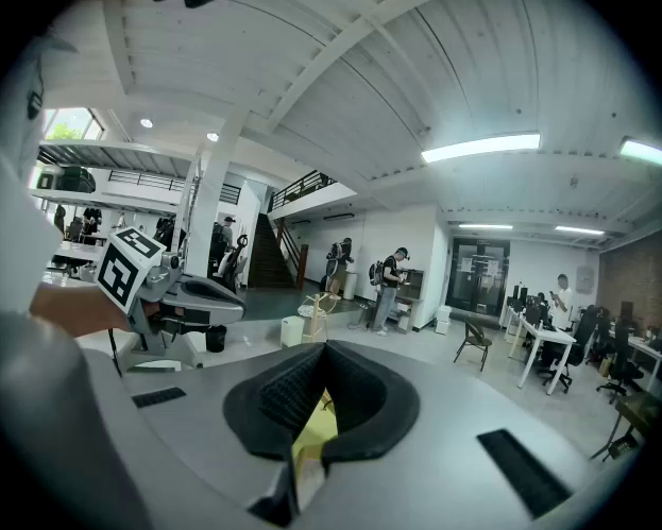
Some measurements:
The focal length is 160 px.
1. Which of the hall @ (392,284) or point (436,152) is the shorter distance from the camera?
Point (436,152).
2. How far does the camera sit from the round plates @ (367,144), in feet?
I'd need a view that shows the round plates, and this one doesn't.
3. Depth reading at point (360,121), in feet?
Around 5.0 feet.
